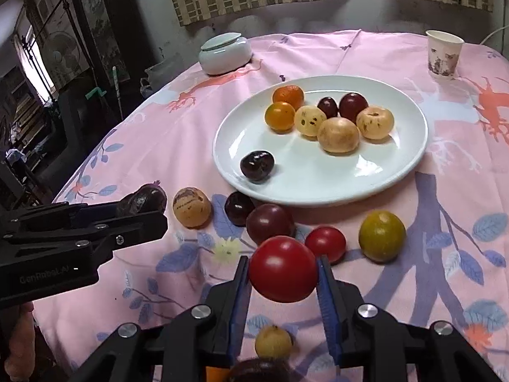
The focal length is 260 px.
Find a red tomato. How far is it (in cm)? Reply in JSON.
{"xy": [283, 268], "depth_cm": 10.3}
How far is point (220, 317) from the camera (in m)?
0.07
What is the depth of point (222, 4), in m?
0.99
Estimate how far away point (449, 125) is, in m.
0.28
